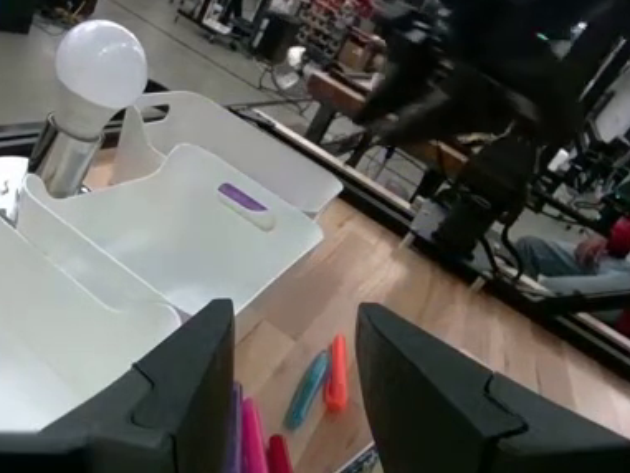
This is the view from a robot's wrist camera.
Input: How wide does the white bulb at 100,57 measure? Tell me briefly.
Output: Just about 5.4 centimetres.
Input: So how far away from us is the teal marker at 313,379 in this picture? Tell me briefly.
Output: About 38.1 centimetres.
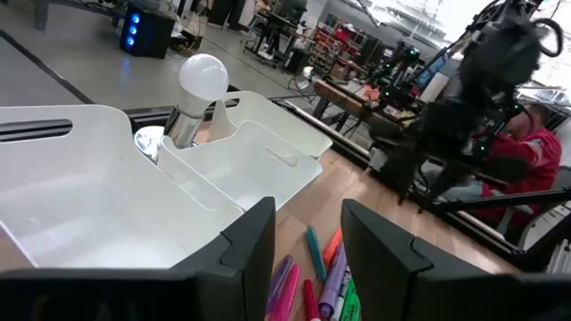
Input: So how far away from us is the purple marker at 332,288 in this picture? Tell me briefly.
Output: About 31.8 centimetres.
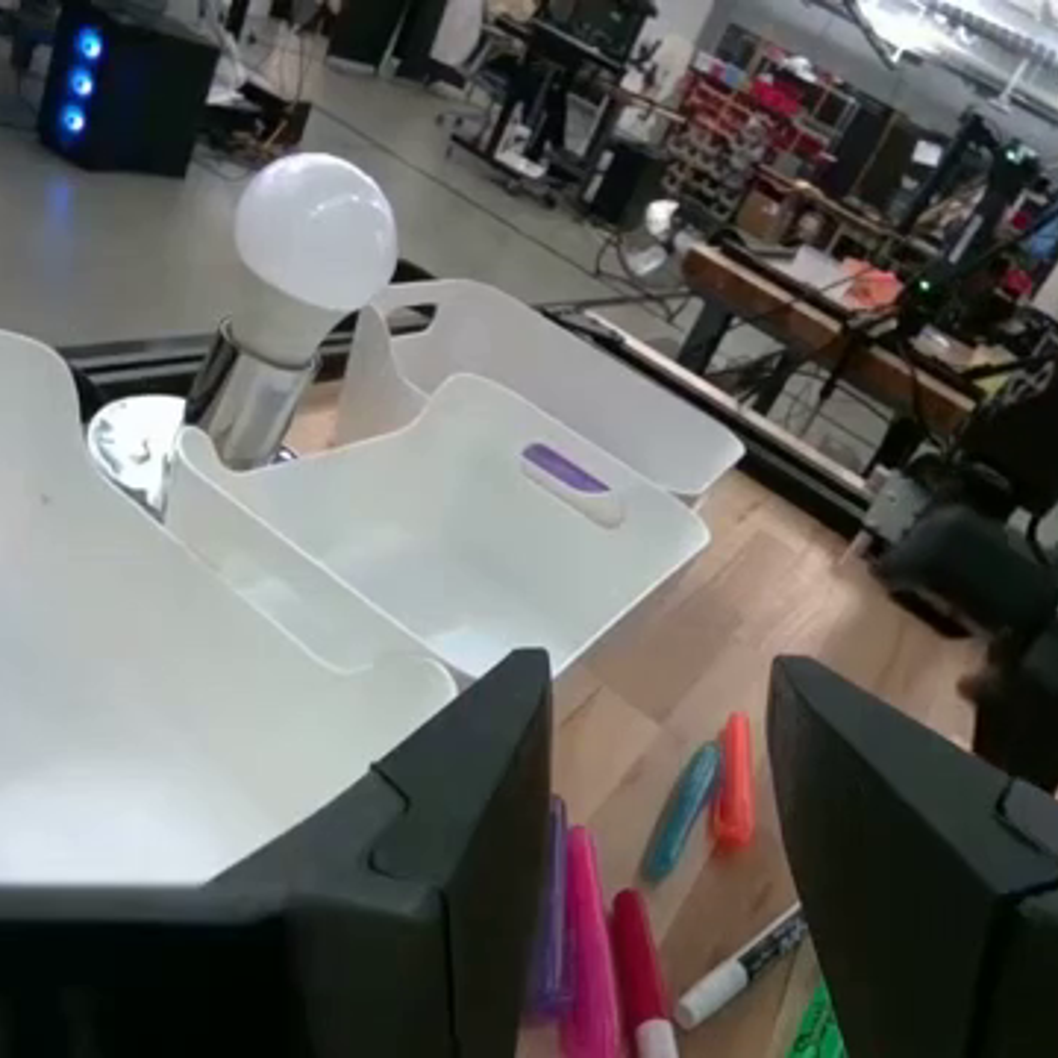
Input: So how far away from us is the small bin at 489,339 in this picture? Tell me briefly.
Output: About 57.4 centimetres.
